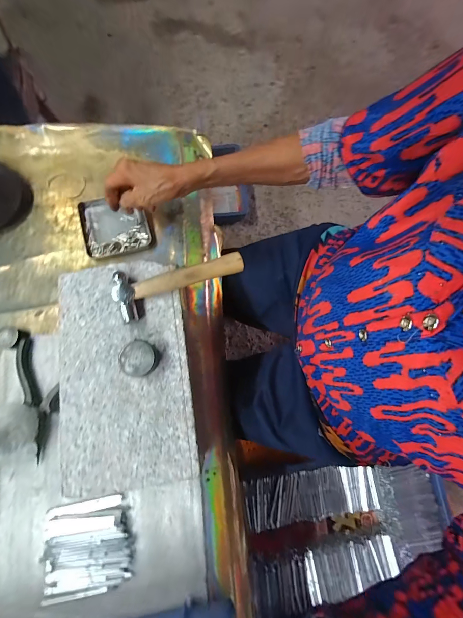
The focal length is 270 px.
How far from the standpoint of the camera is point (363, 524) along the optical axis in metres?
0.595

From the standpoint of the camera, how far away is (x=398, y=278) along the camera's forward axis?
21.4cm

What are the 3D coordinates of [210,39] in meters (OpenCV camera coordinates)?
(-0.095, -1.240, 1.237)

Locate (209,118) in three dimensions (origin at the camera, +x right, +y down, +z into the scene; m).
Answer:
(-0.096, -0.814, 1.152)

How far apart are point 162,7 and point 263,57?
0.523 metres

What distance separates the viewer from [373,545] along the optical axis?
551 mm

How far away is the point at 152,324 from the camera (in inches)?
12.29

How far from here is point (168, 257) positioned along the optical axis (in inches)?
16.52

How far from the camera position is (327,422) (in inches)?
15.07

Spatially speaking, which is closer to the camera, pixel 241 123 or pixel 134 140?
pixel 134 140

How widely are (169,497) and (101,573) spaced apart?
106 millimetres

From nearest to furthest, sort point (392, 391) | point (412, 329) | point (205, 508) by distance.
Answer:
point (412, 329), point (392, 391), point (205, 508)

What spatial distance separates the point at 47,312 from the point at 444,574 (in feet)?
1.763

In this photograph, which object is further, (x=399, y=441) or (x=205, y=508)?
(x=205, y=508)

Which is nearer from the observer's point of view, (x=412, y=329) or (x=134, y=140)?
(x=412, y=329)

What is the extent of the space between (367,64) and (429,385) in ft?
5.489

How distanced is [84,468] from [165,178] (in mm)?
332

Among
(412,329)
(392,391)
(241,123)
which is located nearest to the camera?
(412,329)

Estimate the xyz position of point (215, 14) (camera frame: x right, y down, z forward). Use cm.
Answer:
(-7.4, -139.3, 127.3)

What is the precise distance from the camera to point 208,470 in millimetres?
355

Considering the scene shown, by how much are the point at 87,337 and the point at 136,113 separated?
140.5 centimetres

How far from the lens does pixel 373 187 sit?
1.019 feet

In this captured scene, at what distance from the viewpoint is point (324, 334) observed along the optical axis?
0.322 metres
